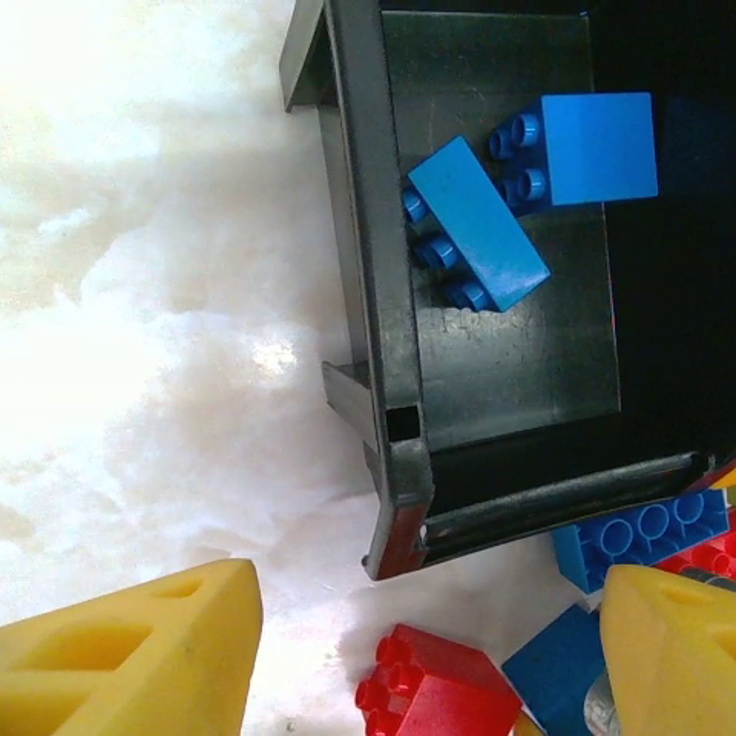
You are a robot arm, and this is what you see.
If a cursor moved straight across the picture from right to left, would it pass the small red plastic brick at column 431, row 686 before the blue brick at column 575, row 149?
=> no
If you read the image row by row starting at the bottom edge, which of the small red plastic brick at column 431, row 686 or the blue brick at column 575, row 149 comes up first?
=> the small red plastic brick
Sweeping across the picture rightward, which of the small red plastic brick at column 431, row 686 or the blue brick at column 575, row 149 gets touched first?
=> the small red plastic brick
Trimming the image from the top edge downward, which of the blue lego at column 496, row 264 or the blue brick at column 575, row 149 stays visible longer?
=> the blue lego
